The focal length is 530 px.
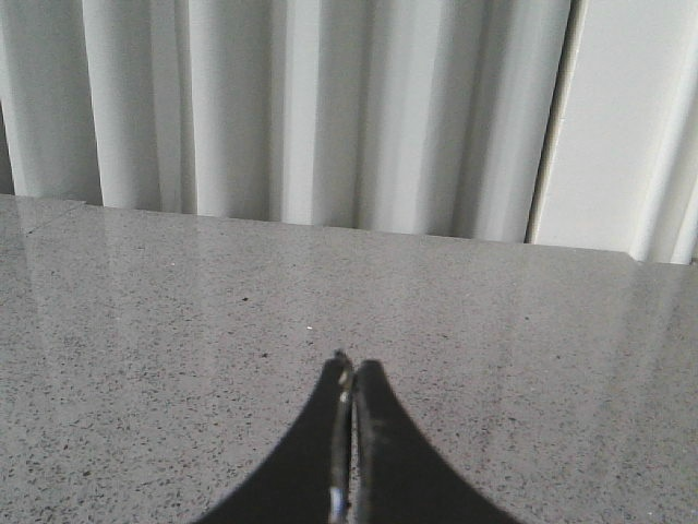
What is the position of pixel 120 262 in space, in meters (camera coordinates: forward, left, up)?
(0.536, 0.232, -0.012)

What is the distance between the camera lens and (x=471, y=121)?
0.635 metres

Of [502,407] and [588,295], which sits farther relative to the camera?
[588,295]

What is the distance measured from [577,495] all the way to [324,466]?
278 millimetres

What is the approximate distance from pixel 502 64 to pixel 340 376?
57.2 centimetres

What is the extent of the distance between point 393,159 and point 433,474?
596 mm

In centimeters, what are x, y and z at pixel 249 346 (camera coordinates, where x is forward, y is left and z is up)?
(41.2, 8.0, -7.4)

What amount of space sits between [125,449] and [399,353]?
0.202 meters

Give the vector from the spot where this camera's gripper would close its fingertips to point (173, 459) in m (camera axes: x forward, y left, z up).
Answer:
(0.186, 0.101, -0.086)

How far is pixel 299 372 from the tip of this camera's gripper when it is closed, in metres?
0.277

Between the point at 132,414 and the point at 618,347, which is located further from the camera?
the point at 618,347

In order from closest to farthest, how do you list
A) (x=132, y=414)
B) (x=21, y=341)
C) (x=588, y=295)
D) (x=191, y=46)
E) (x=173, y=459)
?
(x=173, y=459), (x=132, y=414), (x=21, y=341), (x=588, y=295), (x=191, y=46)

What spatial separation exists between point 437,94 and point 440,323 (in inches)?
10.96

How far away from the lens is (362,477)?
8.2 cm

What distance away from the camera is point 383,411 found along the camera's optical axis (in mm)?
90

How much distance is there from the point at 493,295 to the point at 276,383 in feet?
0.817

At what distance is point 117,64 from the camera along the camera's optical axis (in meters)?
0.643

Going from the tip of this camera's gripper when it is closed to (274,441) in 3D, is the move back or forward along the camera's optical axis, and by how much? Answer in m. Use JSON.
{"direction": "forward", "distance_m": 0.203}

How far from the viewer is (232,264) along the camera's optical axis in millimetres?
549

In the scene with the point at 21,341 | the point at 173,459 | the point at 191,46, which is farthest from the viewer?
the point at 191,46

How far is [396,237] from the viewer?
65.7 centimetres

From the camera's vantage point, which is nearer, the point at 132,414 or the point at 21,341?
the point at 132,414

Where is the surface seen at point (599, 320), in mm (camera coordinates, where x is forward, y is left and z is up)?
(490, -224, -64)

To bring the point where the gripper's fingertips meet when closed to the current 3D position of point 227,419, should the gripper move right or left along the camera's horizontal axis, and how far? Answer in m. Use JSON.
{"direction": "left", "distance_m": 0.079}

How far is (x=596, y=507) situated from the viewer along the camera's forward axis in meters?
0.291

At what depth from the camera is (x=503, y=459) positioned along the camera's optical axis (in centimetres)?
32.0

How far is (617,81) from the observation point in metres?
0.575
